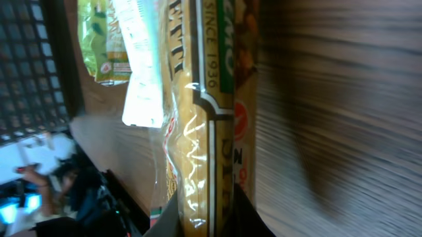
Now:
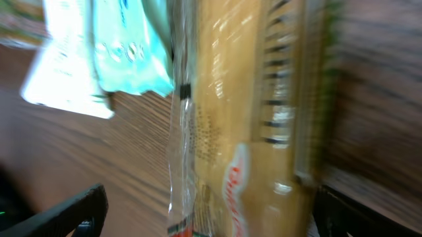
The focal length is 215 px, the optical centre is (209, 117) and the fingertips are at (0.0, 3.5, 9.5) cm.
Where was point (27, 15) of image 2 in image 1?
[116, 60]
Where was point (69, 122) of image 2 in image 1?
[152, 135]
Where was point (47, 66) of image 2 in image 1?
[133, 95]
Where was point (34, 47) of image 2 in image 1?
[124, 81]
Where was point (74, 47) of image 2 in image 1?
[147, 76]
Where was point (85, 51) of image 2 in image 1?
[155, 78]
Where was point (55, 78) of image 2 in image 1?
[139, 103]
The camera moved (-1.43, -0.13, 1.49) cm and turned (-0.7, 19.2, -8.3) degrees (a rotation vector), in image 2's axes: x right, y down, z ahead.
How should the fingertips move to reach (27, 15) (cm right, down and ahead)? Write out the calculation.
Match in image 1: (116, 60)
Lens distortion: small
With the camera's turn undone = (116, 60) rotated by (0.7, -19.2, 8.3) degrees = (24, 21)
Disparity in y = 21 - 15 = 6 px, too small to triangulate
Depth ≈ 18.9 cm
Right of the camera ≈ -16.2 cm
Down from the camera ≈ -9.1 cm
Offset = (right, down, depth) - fingertips = (-16.2, -9.1, 18.9) - (0.0, 3.5, 9.5) = (-16.2, -12.6, 9.4) cm
Would closing now pinch that exact spot? no
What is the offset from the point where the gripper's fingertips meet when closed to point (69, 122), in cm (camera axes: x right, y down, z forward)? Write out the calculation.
Match in image 1: (152, 135)
Lens distortion: small
With the camera's turn undone = (152, 135) rotated by (0.7, -19.2, 8.3) degrees = (62, 119)
Disparity in x = 62 - 69 = -7 px, too small to triangulate
Depth ≈ 24.4 cm
Right of the camera = (x - centre x) × depth / focal length = (69 - 209) × 24.4 / 215 = -15.9 cm
Down from the camera = (y - centre y) × depth / focal length = (122 - 117) × 24.4 / 215 = 0.6 cm
Offset = (right, down, depth) - fingertips = (-15.9, 0.6, 24.4) - (0.0, 3.5, 9.5) = (-15.9, -2.9, 14.9) cm
Would closing now pinch that exact spot? no
